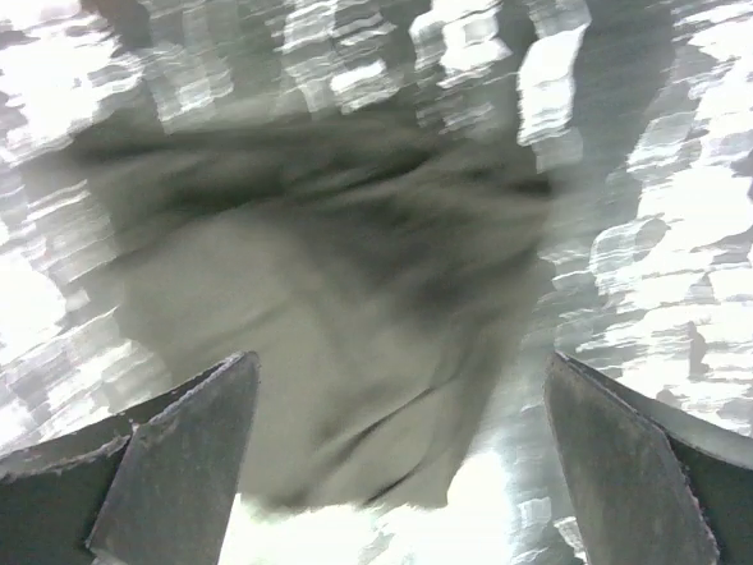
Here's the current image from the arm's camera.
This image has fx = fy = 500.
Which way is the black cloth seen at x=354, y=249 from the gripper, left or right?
left

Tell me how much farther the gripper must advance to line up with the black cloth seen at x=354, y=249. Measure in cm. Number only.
12.6

